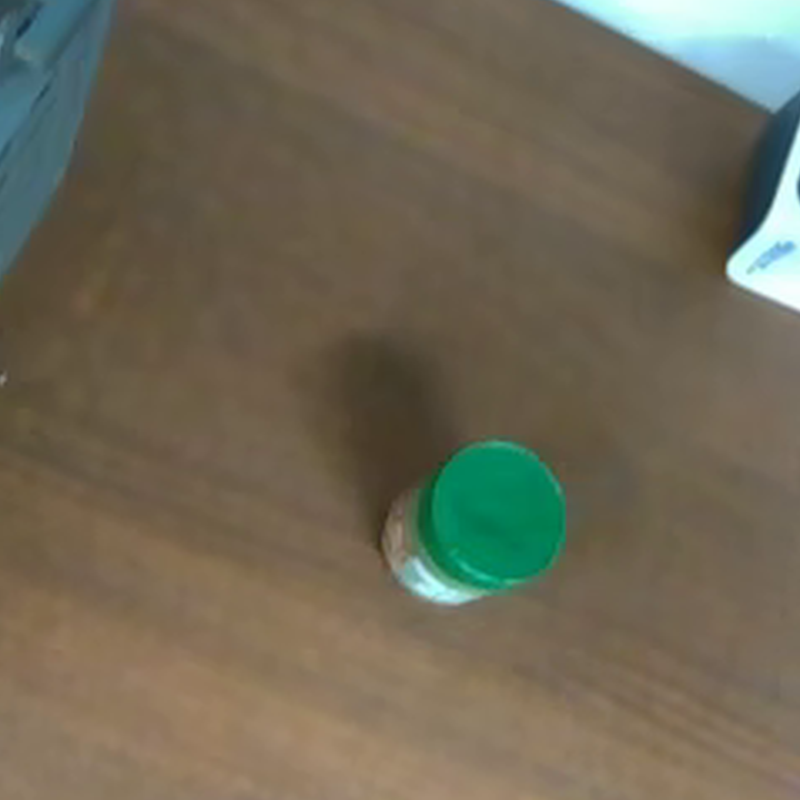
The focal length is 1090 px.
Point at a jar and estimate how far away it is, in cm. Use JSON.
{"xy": [473, 530], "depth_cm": 49.0}
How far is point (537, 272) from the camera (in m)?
0.653
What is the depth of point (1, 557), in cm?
52.2
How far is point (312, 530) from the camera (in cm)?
56.7
